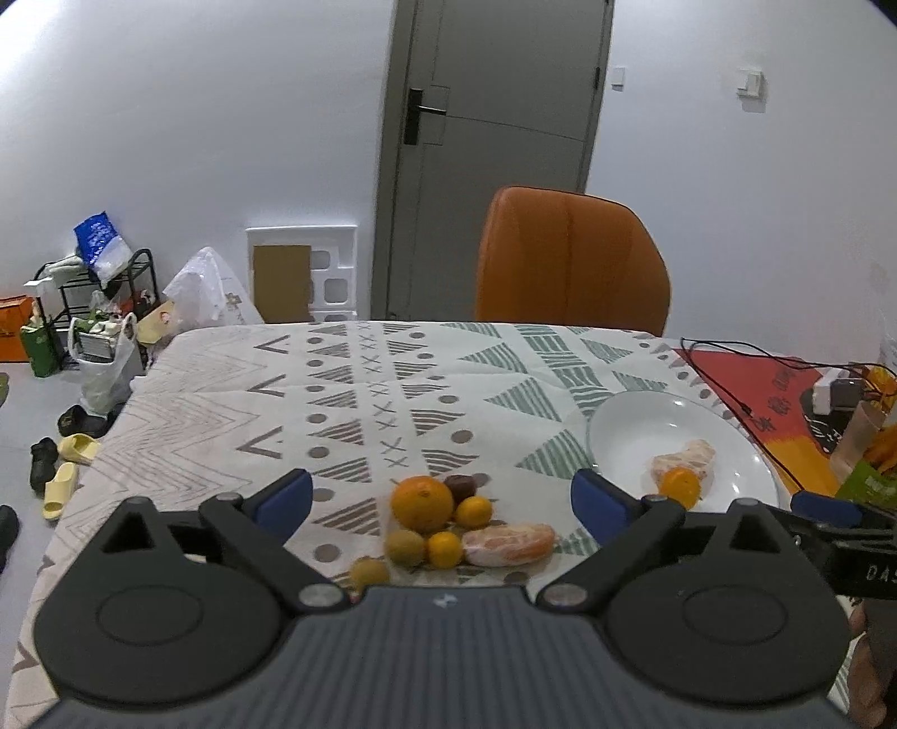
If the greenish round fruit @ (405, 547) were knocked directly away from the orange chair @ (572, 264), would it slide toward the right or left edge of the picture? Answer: left
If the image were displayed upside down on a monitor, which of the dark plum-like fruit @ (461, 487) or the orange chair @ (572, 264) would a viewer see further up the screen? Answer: the dark plum-like fruit
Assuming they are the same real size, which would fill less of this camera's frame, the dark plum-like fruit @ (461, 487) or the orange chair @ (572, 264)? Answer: the orange chair
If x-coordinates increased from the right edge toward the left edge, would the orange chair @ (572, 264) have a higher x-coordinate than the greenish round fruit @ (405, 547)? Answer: no
